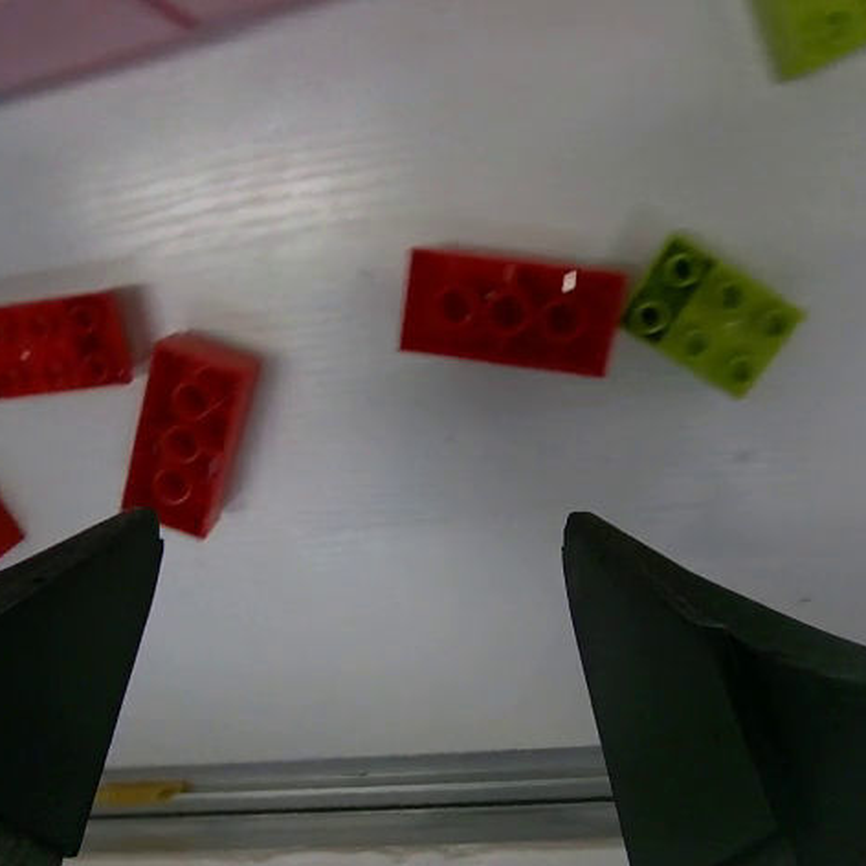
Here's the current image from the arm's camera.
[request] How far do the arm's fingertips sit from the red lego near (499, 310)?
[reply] 3.8 in
